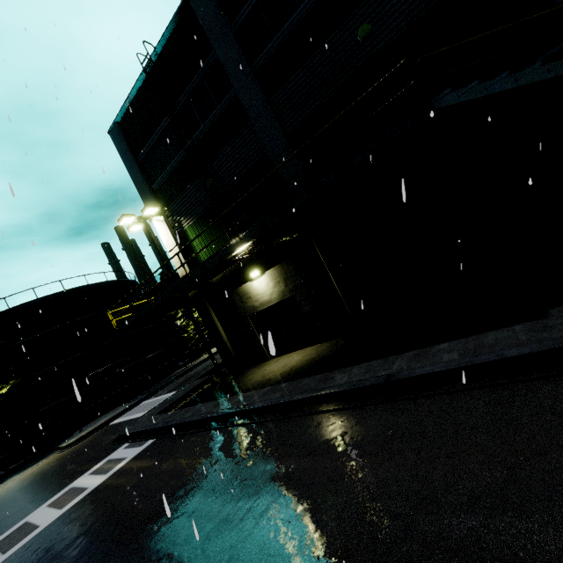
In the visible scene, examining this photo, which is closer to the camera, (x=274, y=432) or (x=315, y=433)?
(x=315, y=433)

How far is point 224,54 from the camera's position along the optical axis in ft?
35.9

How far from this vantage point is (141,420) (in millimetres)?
14906

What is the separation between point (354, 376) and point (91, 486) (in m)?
10.0

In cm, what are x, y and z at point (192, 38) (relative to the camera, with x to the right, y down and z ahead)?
(-372, -1014, 1173)

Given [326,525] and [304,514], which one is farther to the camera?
[304,514]

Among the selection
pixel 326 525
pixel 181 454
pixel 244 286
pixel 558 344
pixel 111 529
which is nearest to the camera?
pixel 326 525

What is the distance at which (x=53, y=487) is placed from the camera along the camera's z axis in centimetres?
1195

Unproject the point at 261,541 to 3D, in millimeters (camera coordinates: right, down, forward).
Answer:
(-287, 3773, 4086)

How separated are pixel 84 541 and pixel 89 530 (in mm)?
410

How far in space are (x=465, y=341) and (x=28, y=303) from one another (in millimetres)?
32700

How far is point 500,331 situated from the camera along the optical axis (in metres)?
5.91

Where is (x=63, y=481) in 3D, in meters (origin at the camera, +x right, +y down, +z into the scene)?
(-9.32, 8.57, 12.05)

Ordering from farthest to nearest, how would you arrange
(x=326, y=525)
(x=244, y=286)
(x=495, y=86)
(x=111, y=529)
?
1. (x=244, y=286)
2. (x=111, y=529)
3. (x=495, y=86)
4. (x=326, y=525)

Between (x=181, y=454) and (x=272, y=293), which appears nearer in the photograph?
(x=181, y=454)

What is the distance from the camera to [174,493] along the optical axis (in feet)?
21.6

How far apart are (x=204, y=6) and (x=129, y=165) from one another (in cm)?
818

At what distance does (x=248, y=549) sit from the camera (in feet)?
13.3

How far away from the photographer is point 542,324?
5.40 meters

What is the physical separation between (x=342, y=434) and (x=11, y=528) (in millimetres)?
12495

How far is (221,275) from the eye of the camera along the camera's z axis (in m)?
14.1

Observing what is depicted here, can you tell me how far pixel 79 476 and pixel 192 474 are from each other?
327 inches

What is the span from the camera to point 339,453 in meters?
5.10
